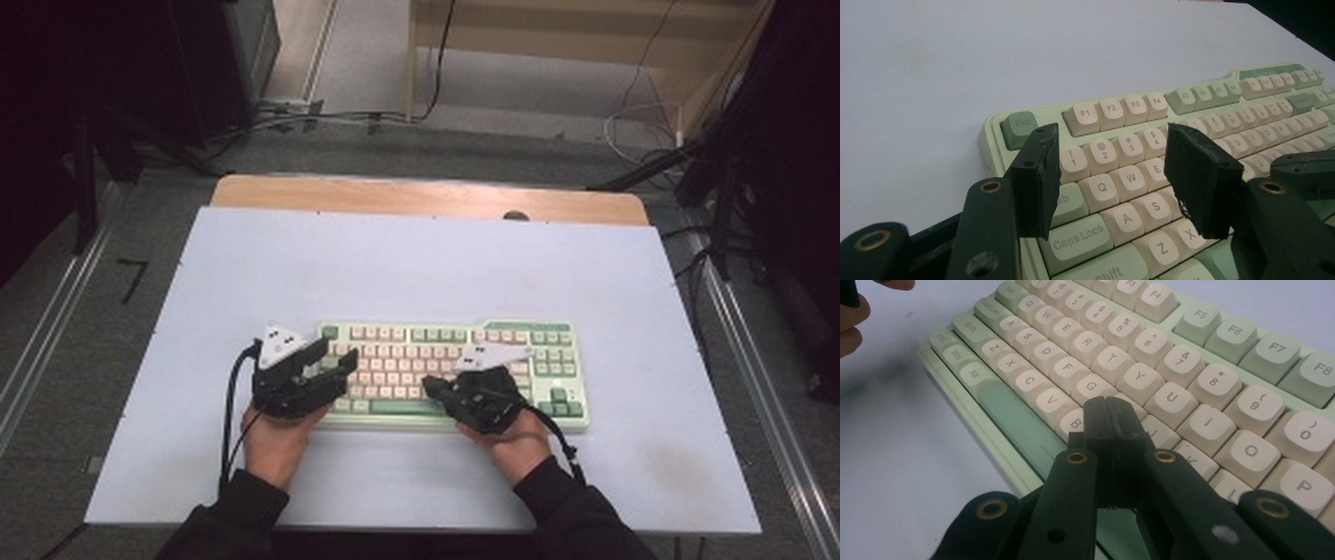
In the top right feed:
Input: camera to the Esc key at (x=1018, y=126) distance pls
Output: roughly 13.4 centimeters
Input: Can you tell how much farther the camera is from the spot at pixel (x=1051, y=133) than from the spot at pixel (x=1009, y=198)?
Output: roughly 2.8 centimeters
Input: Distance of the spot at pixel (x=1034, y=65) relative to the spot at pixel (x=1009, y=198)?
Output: roughly 18.9 centimeters
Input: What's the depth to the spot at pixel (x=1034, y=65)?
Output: roughly 23.1 centimeters
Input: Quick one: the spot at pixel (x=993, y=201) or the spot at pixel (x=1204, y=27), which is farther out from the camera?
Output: the spot at pixel (x=1204, y=27)
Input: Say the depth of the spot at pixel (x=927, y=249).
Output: roughly 6.0 centimeters
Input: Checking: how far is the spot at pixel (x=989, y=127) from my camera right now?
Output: roughly 14.1 centimeters
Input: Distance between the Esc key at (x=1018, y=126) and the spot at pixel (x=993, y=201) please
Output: roughly 7.5 centimeters
